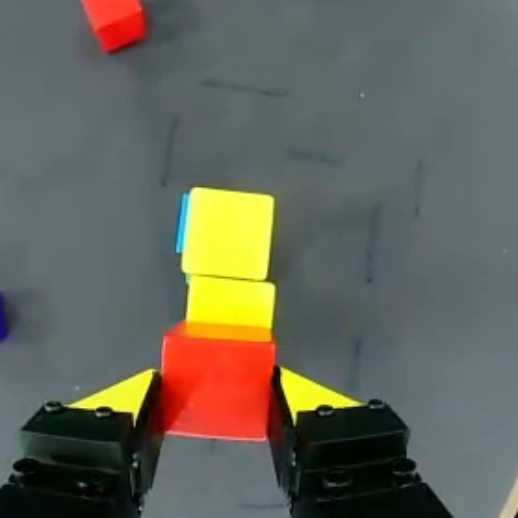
Imagine looking back at the camera from the far side of the scene. Would the small red cube at [112, 4] be on your right or left compared to the yellow cube at [227, 234]?
Answer: Right.
If this image were projected onto a thin translucent screen, which side of the small red cube at [112, 4] would the yellow cube at [227, 234] seem to be on, left or right, to someone standing beside the projector?
Answer: Right.
Treating the picture as a map oriented with north at the top, which is further south: the yellow cube at [227, 234] or the small red cube at [112, 4]?
Answer: The yellow cube.
With a depth crop keeping only points farther than some threshold, which of the yellow cube at [227, 234] or the small red cube at [112, 4] could be kept while the other is removed?
Answer: The small red cube.
